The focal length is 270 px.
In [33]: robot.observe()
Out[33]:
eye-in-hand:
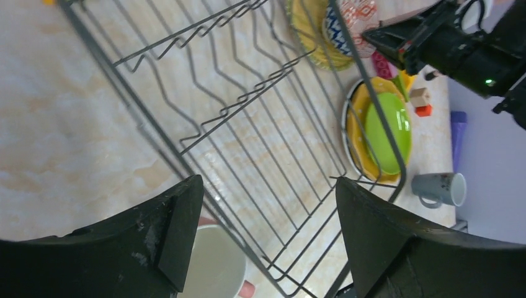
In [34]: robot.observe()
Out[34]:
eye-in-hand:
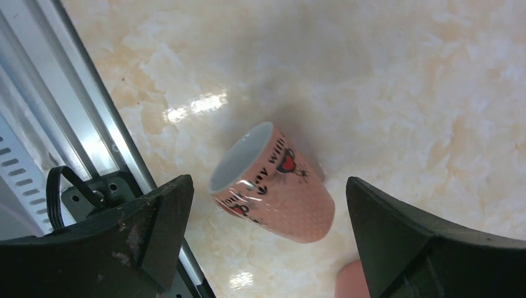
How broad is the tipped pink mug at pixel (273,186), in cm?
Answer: I'd put it at 5.8cm.
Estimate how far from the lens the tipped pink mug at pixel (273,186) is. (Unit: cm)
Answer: Somewhere near 17.2cm.
